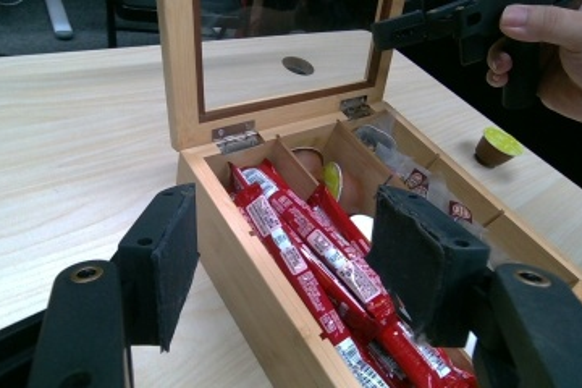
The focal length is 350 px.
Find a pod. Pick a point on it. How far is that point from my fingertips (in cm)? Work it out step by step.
Where the fingertips would meet: pixel (286, 217), depth ≈ 11.4 cm
Pod: pixel (498, 146), depth ≈ 43.7 cm
Ahead = object depth - fingertip depth = 43.7 - 11.4 = 32.3 cm
Right of the fingertips ≈ 29.4 cm
Down from the fingertips ≈ -6.7 cm
Distance = sqrt(ahead^2 + right^2 + down^2) = sqrt(32.3^2 + 29.4^2 + (-6.7)^2) = 44.2 cm
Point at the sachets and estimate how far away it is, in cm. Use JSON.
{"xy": [319, 259], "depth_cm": 21.9}
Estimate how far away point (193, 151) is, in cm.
24.6
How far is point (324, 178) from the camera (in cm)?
29.9
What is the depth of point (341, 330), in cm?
19.3
